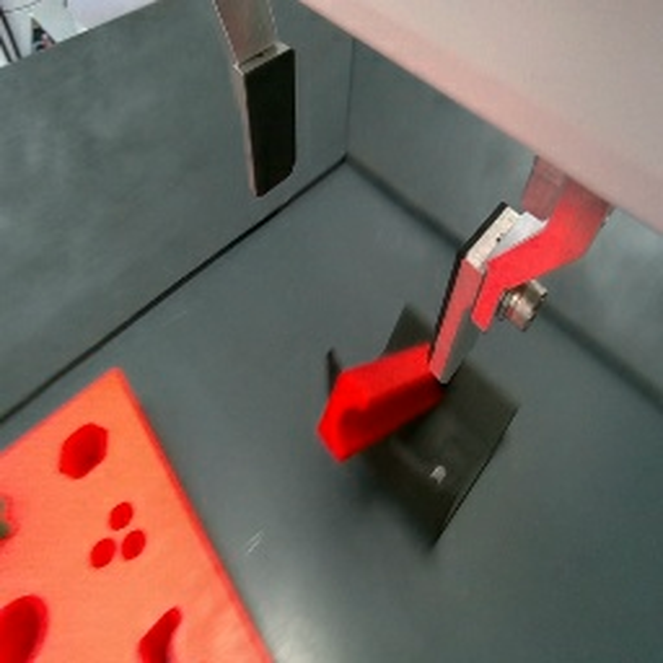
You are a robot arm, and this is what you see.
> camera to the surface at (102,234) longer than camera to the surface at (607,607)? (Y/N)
Y
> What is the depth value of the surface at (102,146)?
412 millimetres
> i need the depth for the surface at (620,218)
383 millimetres
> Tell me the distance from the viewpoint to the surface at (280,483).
344 millimetres
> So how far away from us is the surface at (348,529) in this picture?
323 millimetres
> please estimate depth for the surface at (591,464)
341 millimetres
